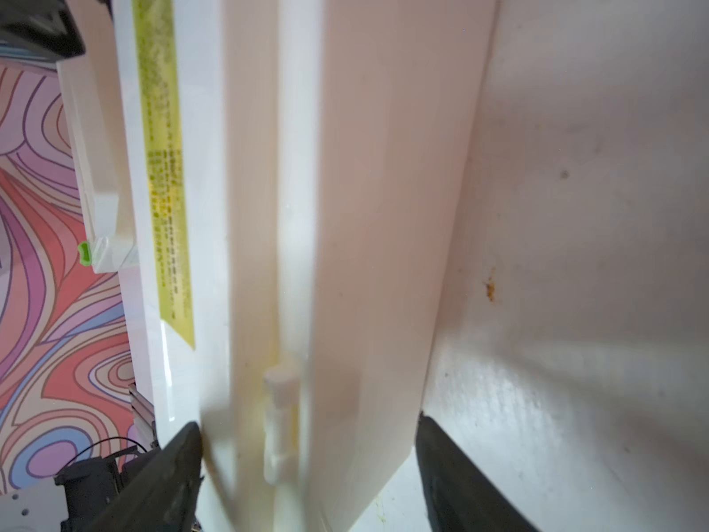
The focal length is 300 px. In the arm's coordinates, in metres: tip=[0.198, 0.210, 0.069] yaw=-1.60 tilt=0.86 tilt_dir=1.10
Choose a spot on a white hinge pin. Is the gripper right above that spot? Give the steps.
White hinge pin: pixel (280, 391)
Going straight down, the gripper lands at: (316, 435)
Offset right in the image ≈ 0.009 m (measured in the arm's xy plane; from this camera angle, the point appears left of the landing spot)
Offset up in the image ≈ 0.025 m
Image right, in the arm's axes = (cos(yaw), sin(yaw)) = (cos(-1.60), sin(-1.60)) = (-0.029, -1.000)
Image up, in the arm's axes = (-sin(yaw), cos(yaw)) = (1.000, -0.029)
Move = offset right × image right + offset up × image up = 0.009 × (-0.029, -1.000) + 0.025 × (1.000, -0.029) = (0.025, -0.010) m
Goal = tip + move = (0.198, 0.210) + (0.025, -0.010) = (0.223, 0.200) m
Length of the move = √(0.025² + (-0.010)²) = 0.027 m
Lined up (within 0.02 m)? 0.027 ≥ 0.02, so no
